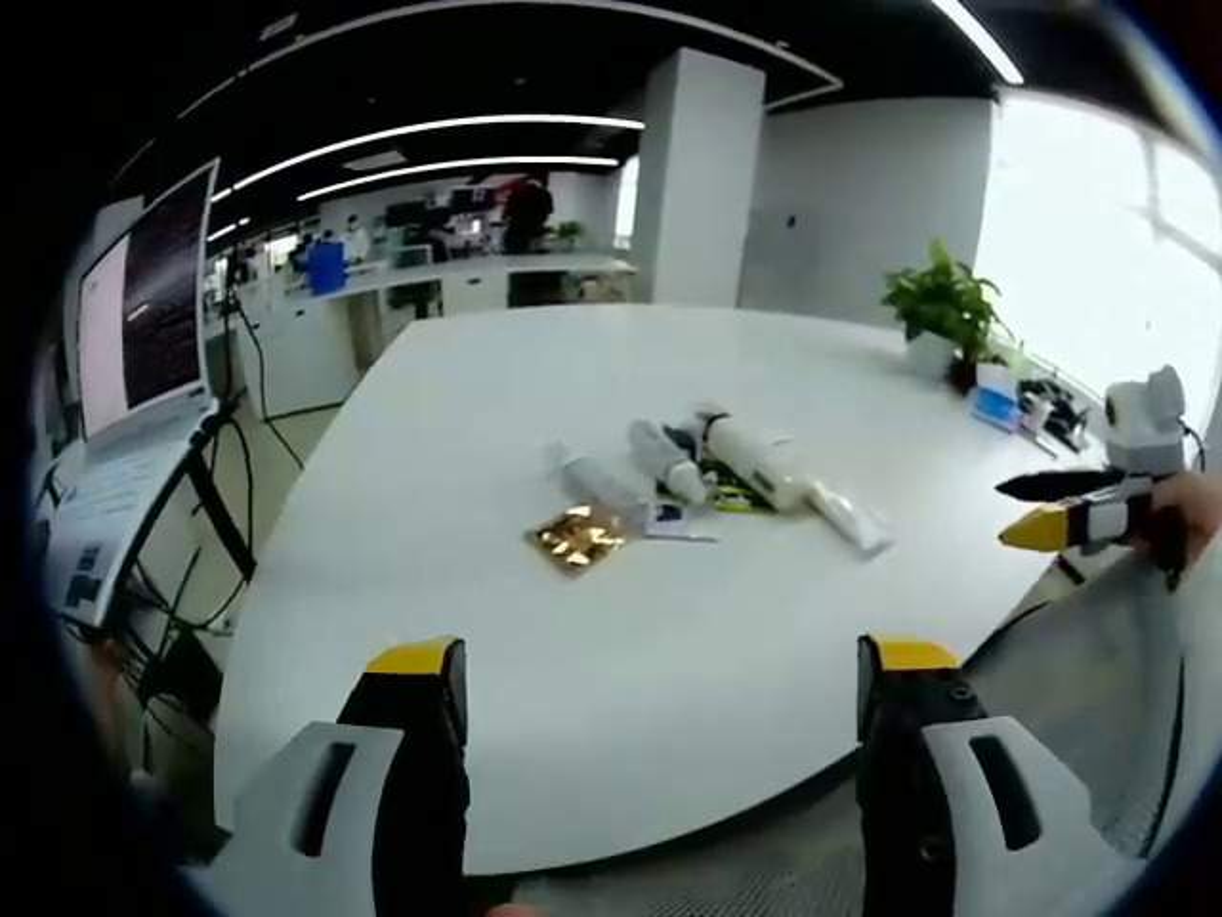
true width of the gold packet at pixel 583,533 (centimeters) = 6.5
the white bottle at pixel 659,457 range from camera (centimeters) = 38.4
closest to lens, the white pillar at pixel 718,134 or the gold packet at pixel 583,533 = gold packet
